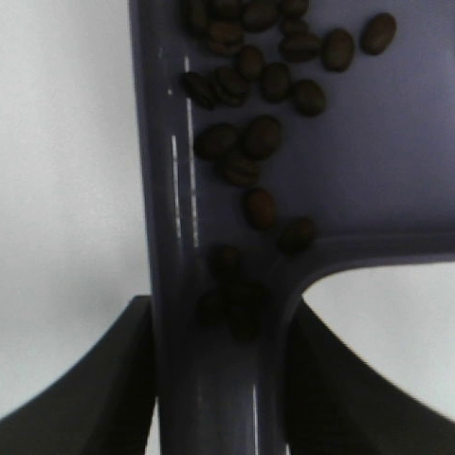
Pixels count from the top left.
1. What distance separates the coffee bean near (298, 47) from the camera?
Around 145mm
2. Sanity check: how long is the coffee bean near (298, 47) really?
Around 13mm
